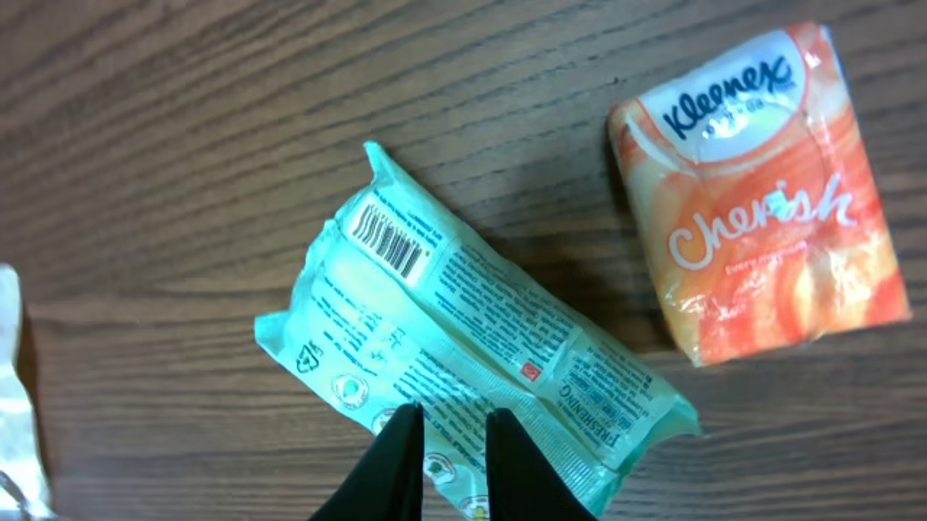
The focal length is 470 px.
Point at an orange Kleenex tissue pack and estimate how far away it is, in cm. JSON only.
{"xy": [739, 143], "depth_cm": 11.4}
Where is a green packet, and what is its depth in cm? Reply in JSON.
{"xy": [420, 323], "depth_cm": 14.2}
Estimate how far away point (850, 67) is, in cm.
12.9
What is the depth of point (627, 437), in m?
0.13
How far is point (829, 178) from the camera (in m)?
0.11
